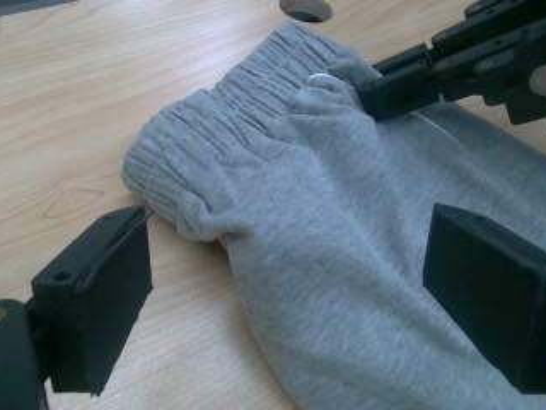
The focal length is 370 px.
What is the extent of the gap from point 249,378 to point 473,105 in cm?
25.3

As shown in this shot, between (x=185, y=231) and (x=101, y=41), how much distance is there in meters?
0.18

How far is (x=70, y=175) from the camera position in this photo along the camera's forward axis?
0.644 ft

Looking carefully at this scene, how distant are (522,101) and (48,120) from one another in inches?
10.07

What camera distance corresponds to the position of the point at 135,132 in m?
0.22

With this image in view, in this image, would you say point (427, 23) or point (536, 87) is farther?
point (427, 23)

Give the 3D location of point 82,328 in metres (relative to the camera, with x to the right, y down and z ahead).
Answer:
(-0.034, 0.022, 0.064)

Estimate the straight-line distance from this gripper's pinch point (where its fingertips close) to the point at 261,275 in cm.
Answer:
4.4

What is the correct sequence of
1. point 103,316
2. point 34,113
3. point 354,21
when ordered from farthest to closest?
point 354,21, point 34,113, point 103,316

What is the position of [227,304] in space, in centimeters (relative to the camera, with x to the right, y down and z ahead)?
(-2.1, 4.7, 17.3)

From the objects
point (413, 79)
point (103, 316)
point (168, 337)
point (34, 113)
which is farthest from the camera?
point (34, 113)

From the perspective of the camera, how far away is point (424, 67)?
0.620 feet

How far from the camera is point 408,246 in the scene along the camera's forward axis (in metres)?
0.18

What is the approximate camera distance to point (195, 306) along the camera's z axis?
0.17 metres

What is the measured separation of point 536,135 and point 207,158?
0.25 metres

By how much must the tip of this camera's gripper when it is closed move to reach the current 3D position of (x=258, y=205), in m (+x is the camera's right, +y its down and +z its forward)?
(-0.009, -0.007, 0.050)

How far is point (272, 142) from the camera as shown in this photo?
188mm

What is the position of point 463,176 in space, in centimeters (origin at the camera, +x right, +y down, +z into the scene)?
(10.1, -1.5, 20.3)

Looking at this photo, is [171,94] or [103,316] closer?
[103,316]

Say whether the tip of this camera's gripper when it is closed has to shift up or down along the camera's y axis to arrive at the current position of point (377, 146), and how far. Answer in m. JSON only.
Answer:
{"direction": "up", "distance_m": 0.038}

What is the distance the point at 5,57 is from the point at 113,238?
0.24 m

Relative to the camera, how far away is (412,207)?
0.627 ft

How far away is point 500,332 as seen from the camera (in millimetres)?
76

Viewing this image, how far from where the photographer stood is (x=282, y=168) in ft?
0.59

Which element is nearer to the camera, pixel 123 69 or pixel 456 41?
pixel 456 41

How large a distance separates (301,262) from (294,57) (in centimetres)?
13.3

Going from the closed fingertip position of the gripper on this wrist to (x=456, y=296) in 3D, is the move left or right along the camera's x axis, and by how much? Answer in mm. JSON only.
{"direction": "right", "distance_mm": 41}
